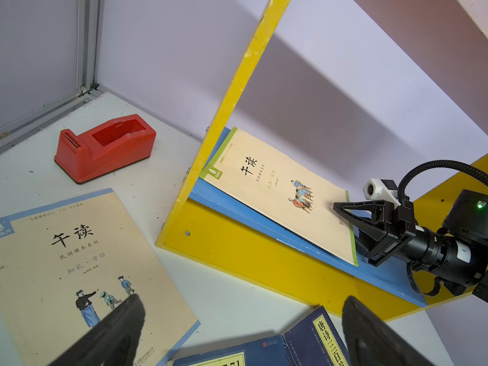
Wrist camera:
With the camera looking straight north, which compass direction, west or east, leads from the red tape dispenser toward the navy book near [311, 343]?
East.
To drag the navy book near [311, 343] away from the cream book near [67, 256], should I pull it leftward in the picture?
No.
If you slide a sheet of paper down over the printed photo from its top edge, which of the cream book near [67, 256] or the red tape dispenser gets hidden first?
The red tape dispenser.
